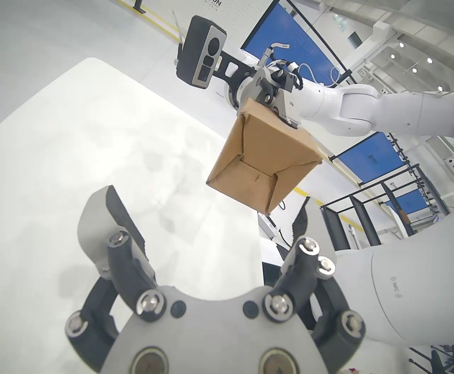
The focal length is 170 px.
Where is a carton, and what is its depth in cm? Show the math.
Pixel: (262, 159)
Edges: (226, 140), (301, 180)
Size in pixels = √((301 − 226)² + (180 − 140)²) = 85 px
True size ≈ 7.8 cm
Distance from the camera = focal length × true size ÷ size in pixels = 170 × 7.8 ÷ 85 = 15.6 cm
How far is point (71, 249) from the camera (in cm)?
23.5
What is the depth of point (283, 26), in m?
2.052
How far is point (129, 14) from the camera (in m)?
1.882
